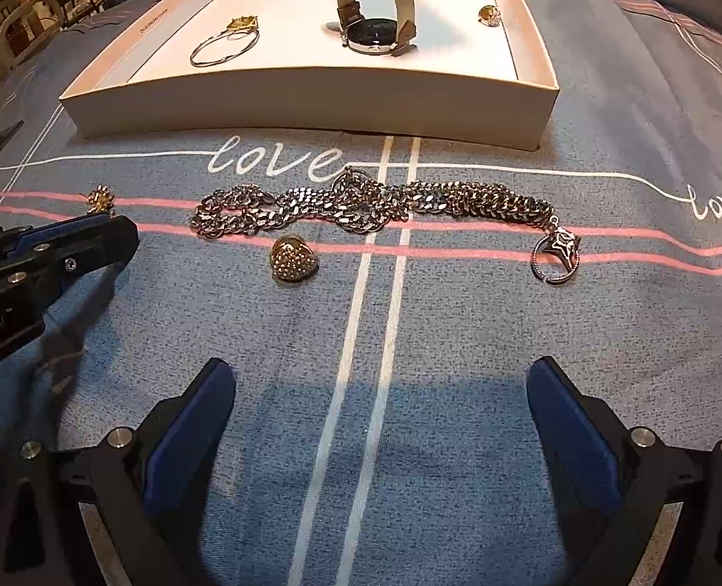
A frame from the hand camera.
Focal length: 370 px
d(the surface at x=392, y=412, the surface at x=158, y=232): 12.2 cm
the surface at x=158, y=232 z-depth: 14.2 cm
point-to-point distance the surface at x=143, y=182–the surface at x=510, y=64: 22.1 cm
